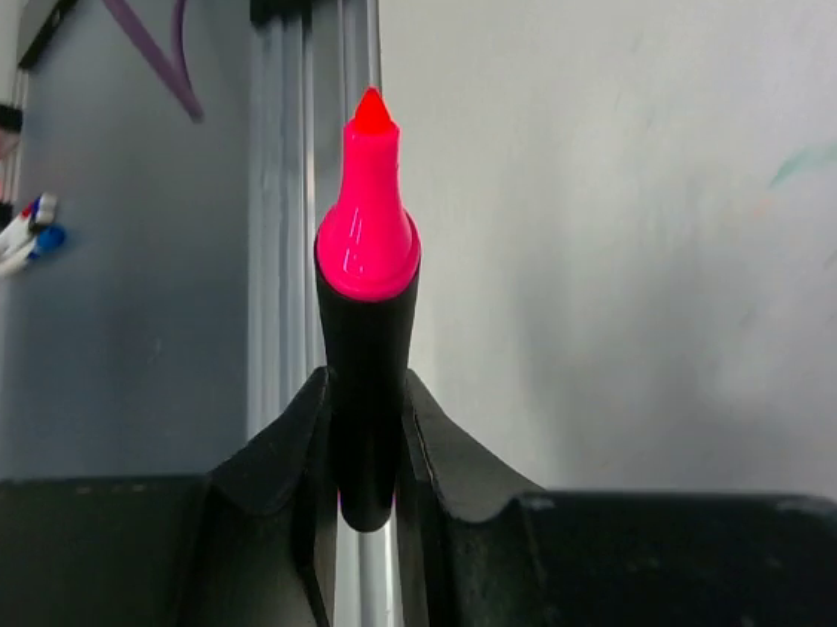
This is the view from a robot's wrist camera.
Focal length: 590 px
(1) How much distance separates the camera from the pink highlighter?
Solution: Approx. 8.3 cm
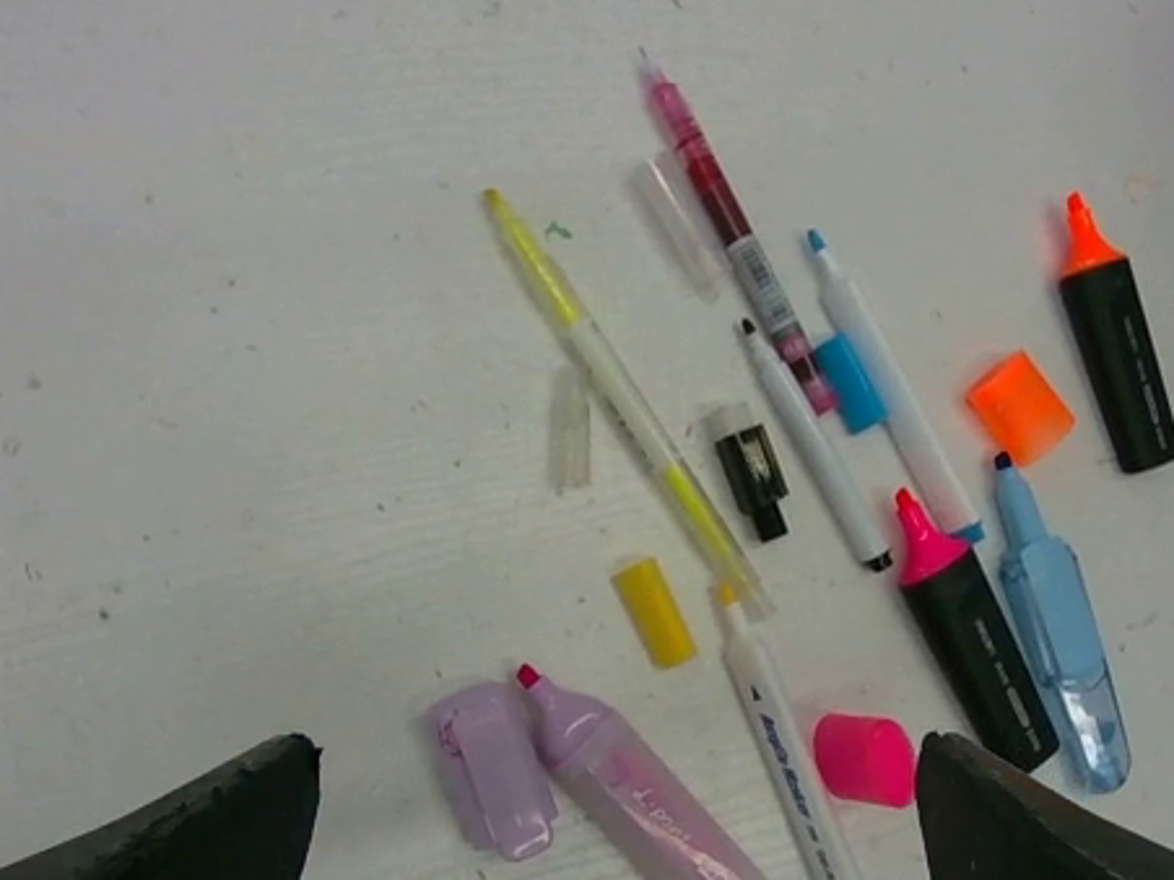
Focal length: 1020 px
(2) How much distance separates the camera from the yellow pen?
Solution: Approx. 29.2 cm
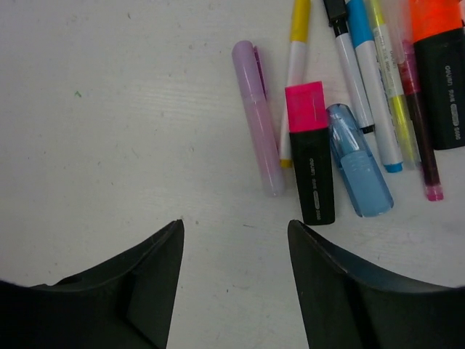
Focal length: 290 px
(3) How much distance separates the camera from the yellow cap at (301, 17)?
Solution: Approx. 20.4 cm
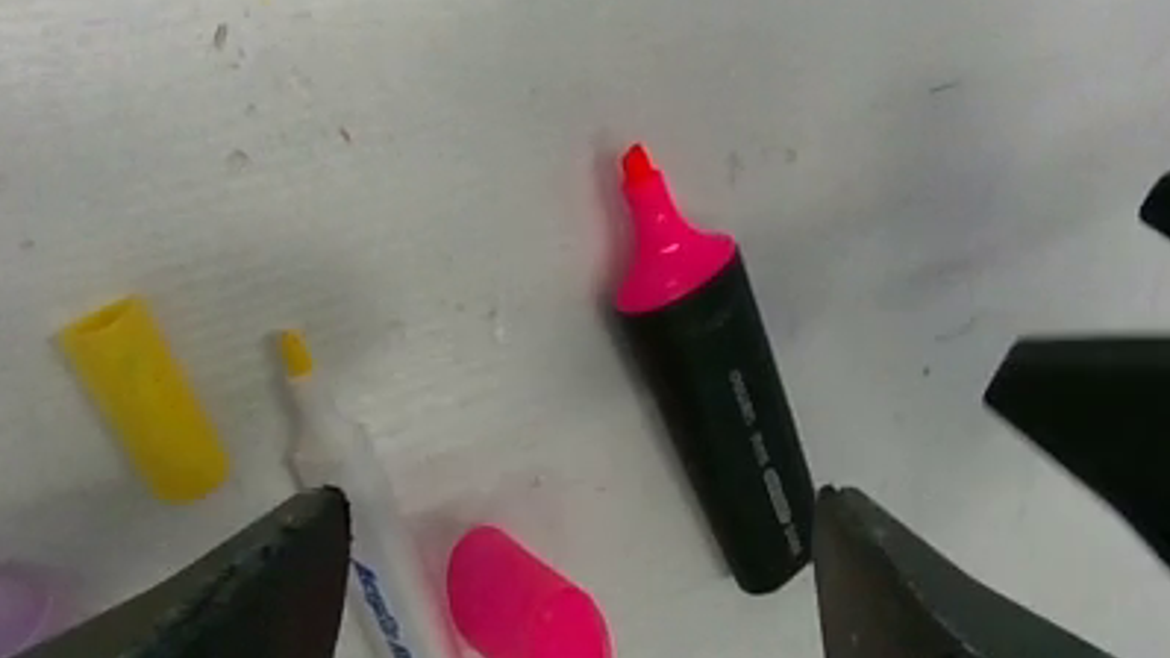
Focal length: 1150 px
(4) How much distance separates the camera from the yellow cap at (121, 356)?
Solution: Approx. 16.7 cm
